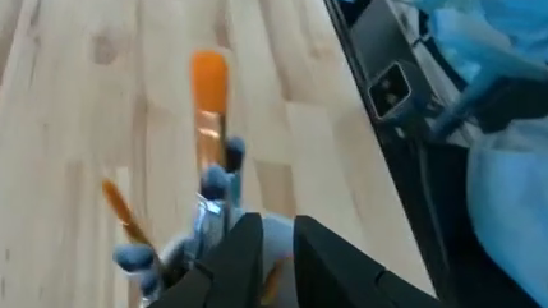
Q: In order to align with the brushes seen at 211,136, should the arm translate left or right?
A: left
